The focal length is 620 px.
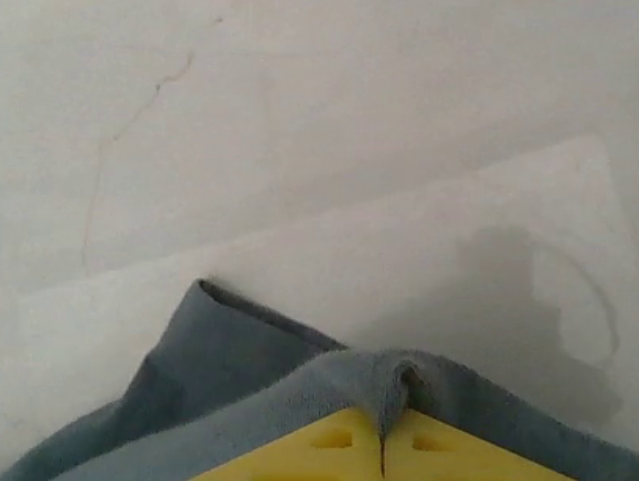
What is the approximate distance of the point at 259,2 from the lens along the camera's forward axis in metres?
0.255

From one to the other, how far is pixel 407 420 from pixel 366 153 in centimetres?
16.6

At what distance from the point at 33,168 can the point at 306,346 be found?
14.6cm

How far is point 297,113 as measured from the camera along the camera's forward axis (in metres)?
0.249

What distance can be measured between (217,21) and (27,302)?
14.6cm

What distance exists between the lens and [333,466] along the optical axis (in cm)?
7.5

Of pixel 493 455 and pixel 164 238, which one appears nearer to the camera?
pixel 493 455

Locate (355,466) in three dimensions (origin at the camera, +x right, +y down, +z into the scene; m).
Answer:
(0.004, 0.027, 0.074)

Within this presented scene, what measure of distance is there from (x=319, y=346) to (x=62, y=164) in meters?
0.139

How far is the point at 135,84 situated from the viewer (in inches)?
10.58

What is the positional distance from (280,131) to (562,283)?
4.91 inches

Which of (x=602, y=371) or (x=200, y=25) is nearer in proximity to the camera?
(x=602, y=371)

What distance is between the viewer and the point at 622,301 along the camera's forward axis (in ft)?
0.699

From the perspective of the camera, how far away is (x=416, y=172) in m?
0.235

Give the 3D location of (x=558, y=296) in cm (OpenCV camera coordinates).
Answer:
(8.7, 2.0, 21.9)

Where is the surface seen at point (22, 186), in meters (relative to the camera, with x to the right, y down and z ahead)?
(-0.130, -0.024, 0.282)

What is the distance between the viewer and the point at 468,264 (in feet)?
0.750

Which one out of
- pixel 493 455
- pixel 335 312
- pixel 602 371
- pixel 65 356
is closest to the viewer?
pixel 493 455

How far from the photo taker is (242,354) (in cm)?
24.3

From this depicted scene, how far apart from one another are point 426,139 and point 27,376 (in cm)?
19.8

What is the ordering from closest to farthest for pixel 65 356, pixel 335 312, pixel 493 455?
pixel 493 455 < pixel 335 312 < pixel 65 356

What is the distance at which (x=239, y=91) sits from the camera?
25.6 centimetres
